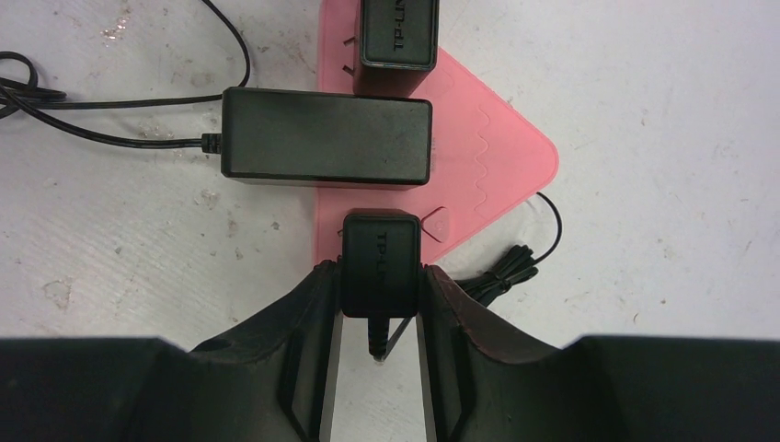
[request] Tell me how wide the long black adapter @ (310,138) is. (Unit: mm)
[reply] Roughly 31 mm.
[request] I'm curious how long the long black adapter @ (310,138) is. (Unit: mm)
[reply] Roughly 70 mm.
[request] For this image, determine the depth of the long black adapter @ (310,138). (Unit: mm)
[reply] Roughly 134 mm.
